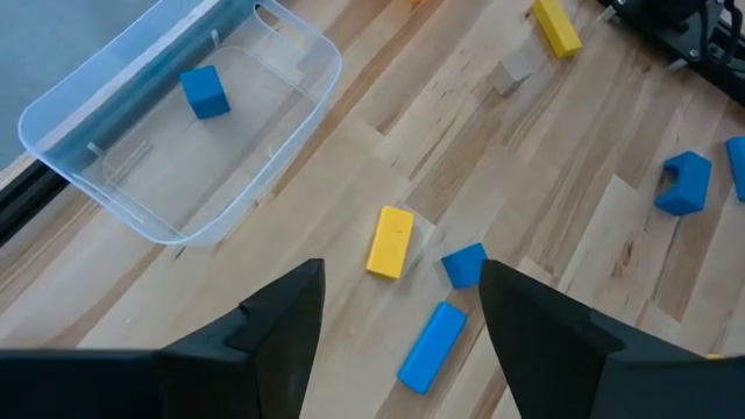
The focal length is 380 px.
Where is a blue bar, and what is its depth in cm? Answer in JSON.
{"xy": [431, 345], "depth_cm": 31.6}
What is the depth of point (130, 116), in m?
0.324
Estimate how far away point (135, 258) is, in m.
0.304
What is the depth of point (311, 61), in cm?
37.6
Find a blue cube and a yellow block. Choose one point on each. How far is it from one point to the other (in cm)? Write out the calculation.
Blue cube: at (465, 264), depth ≈ 32.5 cm
Yellow block: at (390, 240), depth ≈ 33.2 cm
Gap across the image ≈ 6.7 cm
Depth gap = 33.2 − 32.5 = 0.7 cm
Total distance = √(gap across the image² + depth gap²) = √(6.7² + 0.7²) = 6.7 cm
